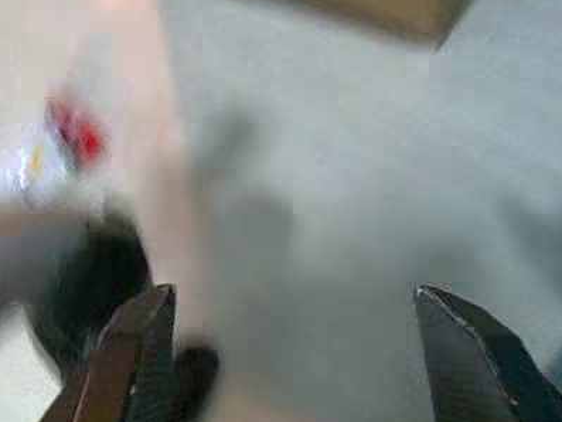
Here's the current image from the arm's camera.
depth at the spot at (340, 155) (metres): 0.688
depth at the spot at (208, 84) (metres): 0.782
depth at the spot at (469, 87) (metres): 0.669
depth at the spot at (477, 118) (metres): 0.655
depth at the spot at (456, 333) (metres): 0.094
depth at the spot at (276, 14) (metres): 0.798
